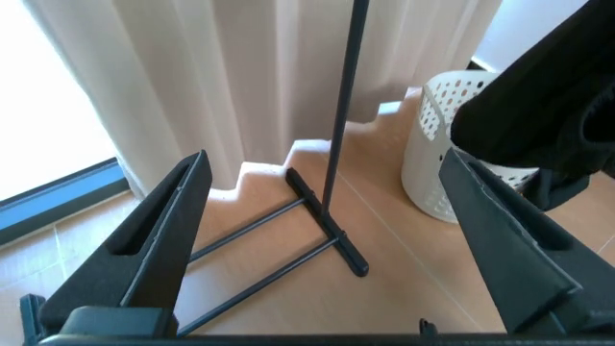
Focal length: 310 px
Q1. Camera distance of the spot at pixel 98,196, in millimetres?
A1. 949 mm

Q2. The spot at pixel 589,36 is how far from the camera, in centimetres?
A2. 42.8 cm

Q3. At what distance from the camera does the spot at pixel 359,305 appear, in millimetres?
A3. 824 mm

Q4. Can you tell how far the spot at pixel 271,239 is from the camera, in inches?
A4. 36.6 in

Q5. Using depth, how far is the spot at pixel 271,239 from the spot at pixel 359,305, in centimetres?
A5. 30.4 cm

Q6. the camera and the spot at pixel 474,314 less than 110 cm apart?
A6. yes

